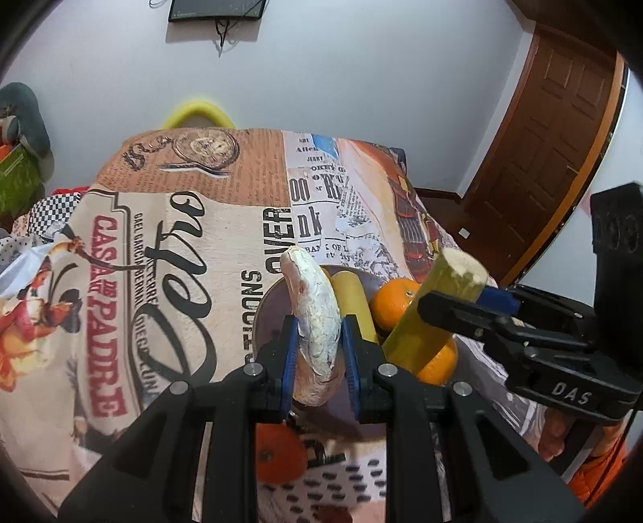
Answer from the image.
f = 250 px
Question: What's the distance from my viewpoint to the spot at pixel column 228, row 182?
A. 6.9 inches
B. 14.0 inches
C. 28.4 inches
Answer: B. 14.0 inches

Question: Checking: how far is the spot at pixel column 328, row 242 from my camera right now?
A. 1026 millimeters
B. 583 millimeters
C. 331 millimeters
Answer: C. 331 millimeters

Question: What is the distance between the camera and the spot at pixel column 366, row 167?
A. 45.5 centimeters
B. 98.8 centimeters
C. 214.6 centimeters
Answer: A. 45.5 centimeters

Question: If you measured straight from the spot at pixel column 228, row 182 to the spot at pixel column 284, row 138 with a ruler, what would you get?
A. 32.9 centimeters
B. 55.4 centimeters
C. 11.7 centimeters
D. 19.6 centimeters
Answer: D. 19.6 centimeters

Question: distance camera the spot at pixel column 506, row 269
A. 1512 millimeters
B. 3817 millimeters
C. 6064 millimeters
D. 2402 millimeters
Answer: A. 1512 millimeters

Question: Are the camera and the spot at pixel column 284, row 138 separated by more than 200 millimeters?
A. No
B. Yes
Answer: B. Yes

